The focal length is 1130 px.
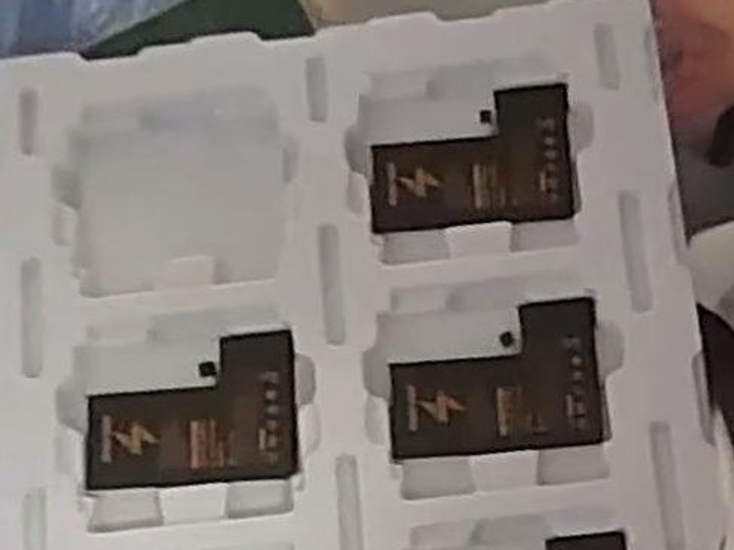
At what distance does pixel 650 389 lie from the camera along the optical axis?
1.383 ft

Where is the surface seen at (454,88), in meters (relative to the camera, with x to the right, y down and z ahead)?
(0.036, -0.077, 0.472)

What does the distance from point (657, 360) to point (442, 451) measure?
9.0cm

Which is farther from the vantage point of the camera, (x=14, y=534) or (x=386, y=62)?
(x=386, y=62)

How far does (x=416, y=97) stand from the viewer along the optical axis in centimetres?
47.4

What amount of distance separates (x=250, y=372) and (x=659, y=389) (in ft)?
0.52

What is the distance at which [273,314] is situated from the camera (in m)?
0.45

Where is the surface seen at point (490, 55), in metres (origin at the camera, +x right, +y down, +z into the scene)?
(0.051, -0.090, 0.470)

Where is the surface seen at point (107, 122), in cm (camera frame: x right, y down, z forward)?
(-10.7, -6.2, 48.7)

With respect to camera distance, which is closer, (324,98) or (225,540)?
(225,540)

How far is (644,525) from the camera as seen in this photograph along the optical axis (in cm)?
40.7

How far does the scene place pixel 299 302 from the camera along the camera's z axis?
1.468 feet

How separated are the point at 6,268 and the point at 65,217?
0.105ft

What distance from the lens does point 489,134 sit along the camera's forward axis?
0.47 metres

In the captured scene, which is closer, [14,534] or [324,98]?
[14,534]

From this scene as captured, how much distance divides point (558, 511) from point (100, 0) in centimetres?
77.9

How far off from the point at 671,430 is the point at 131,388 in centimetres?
21.2

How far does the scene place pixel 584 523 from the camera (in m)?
0.41

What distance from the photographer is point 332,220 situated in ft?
1.52

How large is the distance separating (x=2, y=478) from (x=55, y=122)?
0.15 meters

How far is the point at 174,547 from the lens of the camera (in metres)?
0.43
